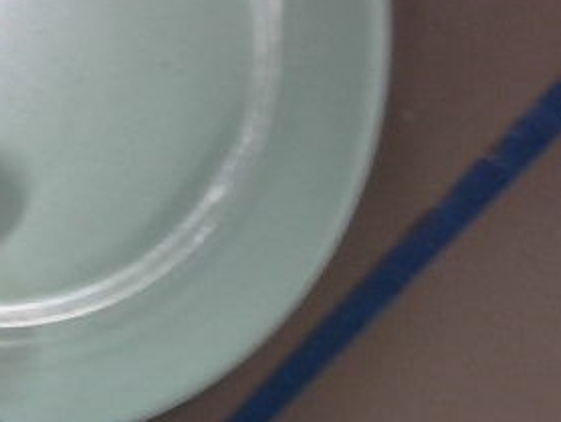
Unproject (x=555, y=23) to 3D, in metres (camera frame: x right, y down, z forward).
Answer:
(0.057, -0.039, 0.200)

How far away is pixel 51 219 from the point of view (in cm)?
22.4

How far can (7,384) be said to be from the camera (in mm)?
234

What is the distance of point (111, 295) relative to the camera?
0.745 ft

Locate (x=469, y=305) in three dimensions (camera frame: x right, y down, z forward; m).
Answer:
(0.045, 0.023, 0.232)

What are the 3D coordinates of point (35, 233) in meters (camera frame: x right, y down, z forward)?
(-0.059, 0.005, 0.225)

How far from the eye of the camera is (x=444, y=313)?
0.23 m

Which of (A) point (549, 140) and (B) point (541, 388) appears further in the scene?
(B) point (541, 388)

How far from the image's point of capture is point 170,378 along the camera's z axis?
0.22 metres

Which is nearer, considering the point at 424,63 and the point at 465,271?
the point at 424,63

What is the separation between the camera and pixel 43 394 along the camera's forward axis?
0.761ft

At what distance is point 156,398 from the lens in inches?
8.79

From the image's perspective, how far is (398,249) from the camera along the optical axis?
0.743ft

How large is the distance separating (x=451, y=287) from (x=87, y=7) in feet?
0.35

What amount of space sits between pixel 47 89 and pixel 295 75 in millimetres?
57

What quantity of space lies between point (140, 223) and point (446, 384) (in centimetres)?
8.8

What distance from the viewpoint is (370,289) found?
232mm

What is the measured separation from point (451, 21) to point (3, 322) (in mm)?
129

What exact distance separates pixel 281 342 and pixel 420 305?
3.6 centimetres

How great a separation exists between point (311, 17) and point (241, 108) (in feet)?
0.09
